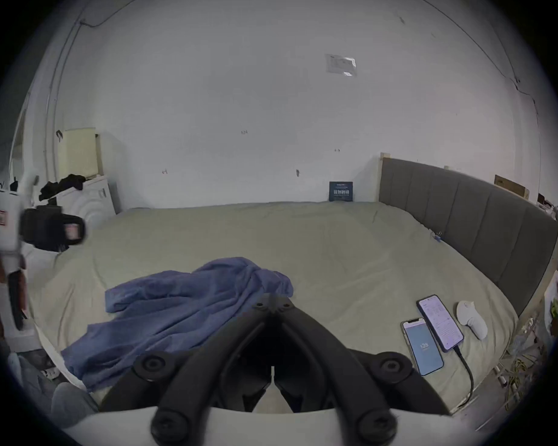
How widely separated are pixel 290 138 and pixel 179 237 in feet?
2.854

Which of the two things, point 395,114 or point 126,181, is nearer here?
point 395,114

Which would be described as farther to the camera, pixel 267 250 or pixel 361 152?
pixel 361 152

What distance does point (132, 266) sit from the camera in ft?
1.488

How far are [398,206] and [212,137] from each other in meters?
1.246

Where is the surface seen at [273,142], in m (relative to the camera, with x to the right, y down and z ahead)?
(-0.034, -0.519, 1.027)

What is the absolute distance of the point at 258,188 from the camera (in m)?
1.142

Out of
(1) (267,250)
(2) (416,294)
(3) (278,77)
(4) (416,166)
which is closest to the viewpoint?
(2) (416,294)

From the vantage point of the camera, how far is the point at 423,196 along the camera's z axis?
62.5cm

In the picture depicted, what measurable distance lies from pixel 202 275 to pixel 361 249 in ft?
1.640

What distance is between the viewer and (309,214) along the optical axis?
87.4cm

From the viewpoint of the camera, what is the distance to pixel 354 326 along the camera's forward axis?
0.302m

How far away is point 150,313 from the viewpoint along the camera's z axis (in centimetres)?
28.5

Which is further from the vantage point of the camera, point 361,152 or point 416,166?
point 361,152

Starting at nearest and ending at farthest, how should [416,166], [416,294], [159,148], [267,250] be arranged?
1. [416,294]
2. [267,250]
3. [416,166]
4. [159,148]

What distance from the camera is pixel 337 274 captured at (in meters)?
0.453

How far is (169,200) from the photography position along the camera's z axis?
1.158 meters

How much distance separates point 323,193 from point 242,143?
64.5 cm

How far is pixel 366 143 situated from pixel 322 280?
104.5 cm

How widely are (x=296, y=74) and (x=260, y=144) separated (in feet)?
1.801

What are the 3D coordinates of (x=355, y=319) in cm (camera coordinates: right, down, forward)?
(16.8, 21.3, 31.6)

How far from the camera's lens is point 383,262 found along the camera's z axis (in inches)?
18.51

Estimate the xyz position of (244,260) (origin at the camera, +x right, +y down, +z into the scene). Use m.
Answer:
(-0.080, 0.088, 0.389)
